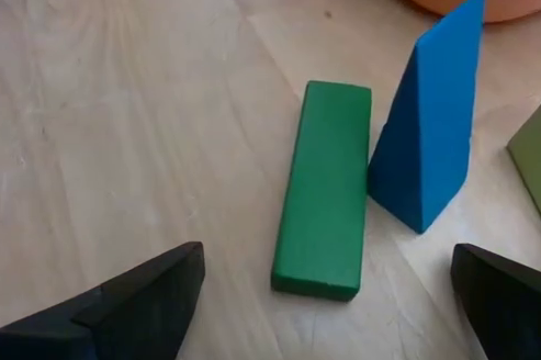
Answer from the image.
Operator: How far is the blue wedge from where the fingertips are? (in inches)
Robot: 1.9
Operator: The green bar — depth? (in inches)
Robot: 4.2
Operator: Is the green bar higher or lower than the gripper's aim point in the wrist camera, and by what distance? (in inches) Count down as positive.
Robot: -0.8
